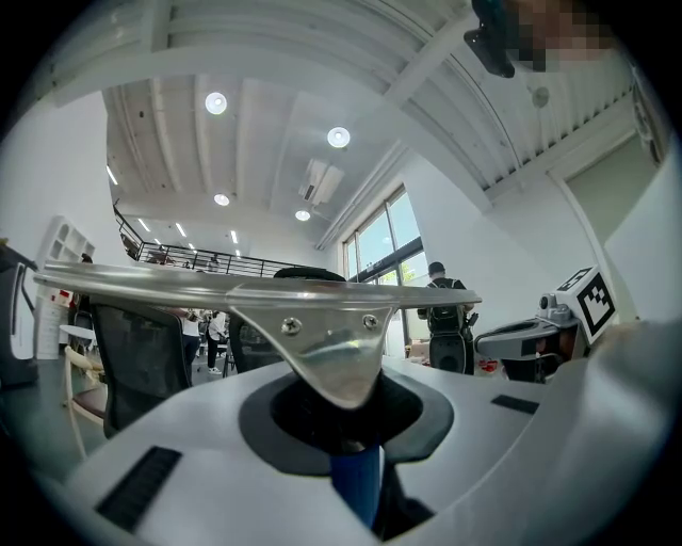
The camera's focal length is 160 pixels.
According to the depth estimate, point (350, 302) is 0.09 meters from the camera.
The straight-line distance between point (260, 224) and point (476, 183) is 6.14 meters.
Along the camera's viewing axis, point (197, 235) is 4.35 meters out.
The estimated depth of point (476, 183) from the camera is 1.48 meters.
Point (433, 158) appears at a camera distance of 1.22 meters.
